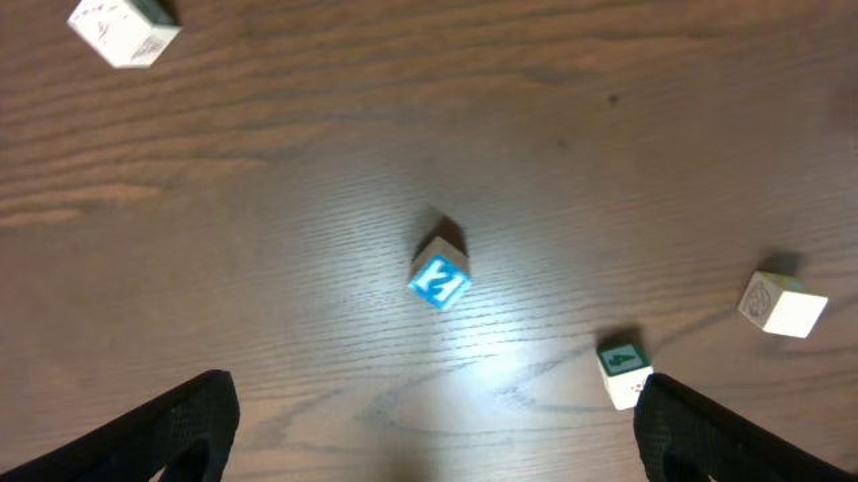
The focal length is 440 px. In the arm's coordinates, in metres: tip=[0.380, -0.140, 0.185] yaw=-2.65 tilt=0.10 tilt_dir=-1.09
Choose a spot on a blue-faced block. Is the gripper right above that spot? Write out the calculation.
Blue-faced block: pixel (439, 283)
Going straight down, the gripper lands at: (431, 187)
Gap right in the image ≈ 0.005 m
Gap up in the image ≈ -0.052 m
Image right, in the arm's axes = (cos(yaw), sin(yaw)) = (cos(-2.65), sin(-2.65)) = (-0.882, -0.472)
Image up, in the arm's axes = (-sin(yaw), cos(yaw)) = (0.472, -0.882)
Move = gap right * image right + gap up * image up = 0.005 * (-0.882, -0.472) + (-0.052) * (0.472, -0.882) = (-0.029, 0.044) m
Goal = tip + move = (0.380, -0.140) + (-0.029, 0.044) = (0.351, -0.096) m
Distance to move = sqrt((-0.029)^2 + 0.044^2) = 0.053 m
Lined up (within 0.02 m)? 0.053 >= 0.02, so no
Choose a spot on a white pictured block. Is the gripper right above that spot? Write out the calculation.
White pictured block: pixel (624, 363)
Going straight down, the gripper lands at: (431, 187)
Gap right in the image ≈ 0.135 m
Gap up in the image ≈ -0.119 m
Image right, in the arm's axes = (cos(yaw), sin(yaw)) = (cos(-2.65), sin(-2.65)) = (-0.882, -0.472)
Image up, in the arm's axes = (-sin(yaw), cos(yaw)) = (0.472, -0.882)
Move = gap right * image right + gap up * image up = 0.135 * (-0.882, -0.472) + (-0.119) * (0.472, -0.882) = (-0.175, 0.041) m
Goal = tip + move = (0.380, -0.140) + (-0.175, 0.041) = (0.205, -0.099) m
Distance to move = sqrt((-0.175)^2 + 0.041^2) = 0.180 m
Lined up (within 0.02 m)? 0.180 >= 0.02, so no
